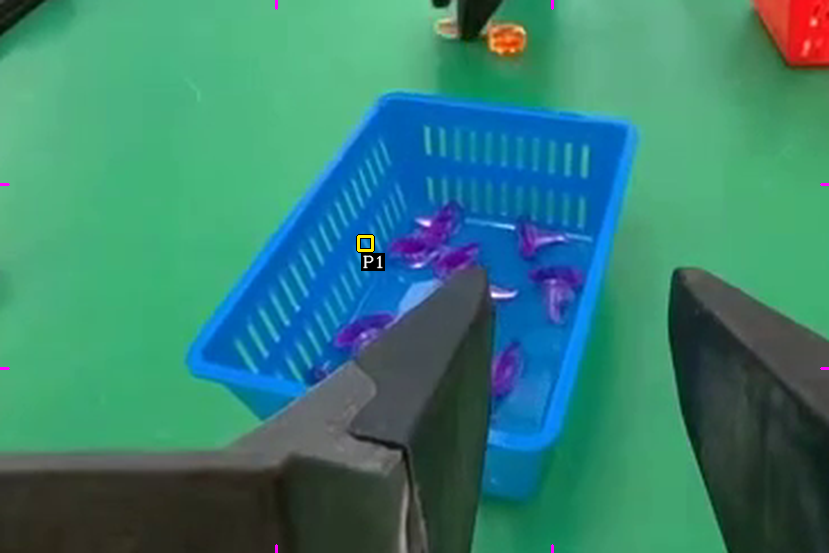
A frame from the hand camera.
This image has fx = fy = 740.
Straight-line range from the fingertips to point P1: 20.3 cm.
